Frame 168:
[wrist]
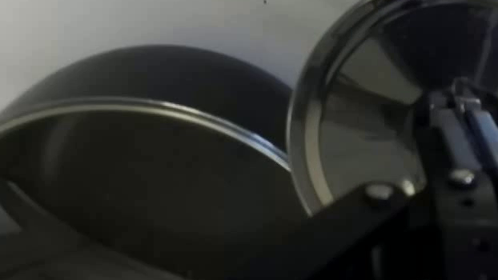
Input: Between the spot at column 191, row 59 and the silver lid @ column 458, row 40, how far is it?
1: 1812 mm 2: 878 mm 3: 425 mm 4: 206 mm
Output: 4: 206 mm
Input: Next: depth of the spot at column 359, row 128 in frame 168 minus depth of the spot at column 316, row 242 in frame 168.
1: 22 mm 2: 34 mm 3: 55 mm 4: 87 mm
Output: 4: 87 mm
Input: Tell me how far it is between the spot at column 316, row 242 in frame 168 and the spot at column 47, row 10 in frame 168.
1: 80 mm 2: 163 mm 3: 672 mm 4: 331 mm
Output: 4: 331 mm
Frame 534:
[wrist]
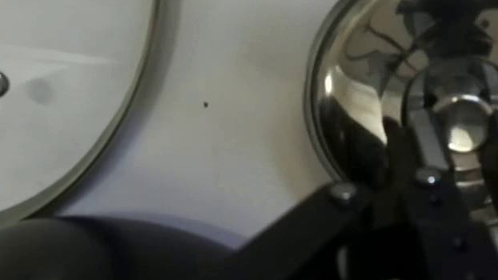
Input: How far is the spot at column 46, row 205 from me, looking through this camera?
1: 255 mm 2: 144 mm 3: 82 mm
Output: 1: 255 mm
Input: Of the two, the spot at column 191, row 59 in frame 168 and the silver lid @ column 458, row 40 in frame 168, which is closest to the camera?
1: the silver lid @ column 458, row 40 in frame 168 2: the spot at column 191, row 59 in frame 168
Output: 1: the silver lid @ column 458, row 40 in frame 168
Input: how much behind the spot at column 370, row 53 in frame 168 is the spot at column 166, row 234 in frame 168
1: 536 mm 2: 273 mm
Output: 2: 273 mm
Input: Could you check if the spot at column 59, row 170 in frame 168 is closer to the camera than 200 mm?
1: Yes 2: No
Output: 2: No
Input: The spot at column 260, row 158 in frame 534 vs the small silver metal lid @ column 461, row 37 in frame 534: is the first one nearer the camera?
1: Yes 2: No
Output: 2: No
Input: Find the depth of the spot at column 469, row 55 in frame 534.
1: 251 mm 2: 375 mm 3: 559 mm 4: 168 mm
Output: 4: 168 mm
